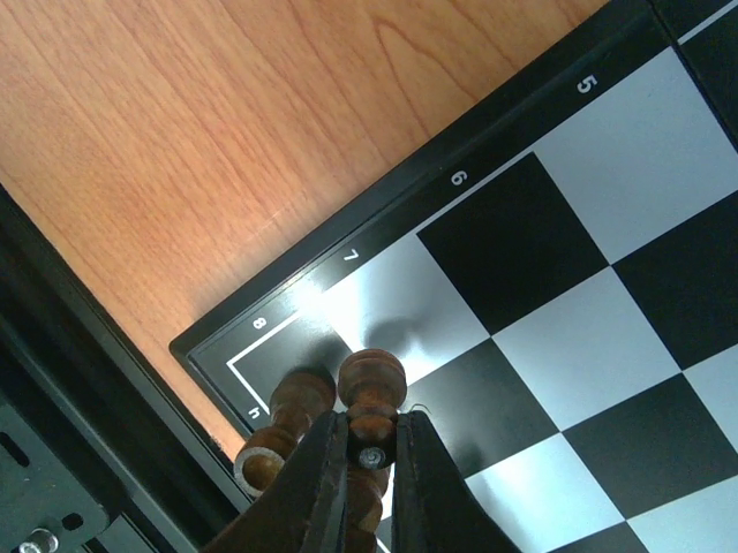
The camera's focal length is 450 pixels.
Tell me the distance between the camera and point (363, 372). Tell me briefly.
The depth is 10.1 cm.
point (261, 425) further than 20 cm from cam
True or false?
False.
What distance separates point (150, 256) from point (663, 157)? Tell me briefly.
Just about 13.9 cm.
how much farther is point (150, 256) compared to point (323, 326)
Tell me briefly.
Something like 2.1 cm.
Compute the depth of point (601, 340) in camera coordinates. Tell me briefly.
About 10.7 cm.
how much deeper in the frame is point (187, 235) than point (663, 157)
Tell me briefly.
Point (187, 235) is 4.2 cm farther back.
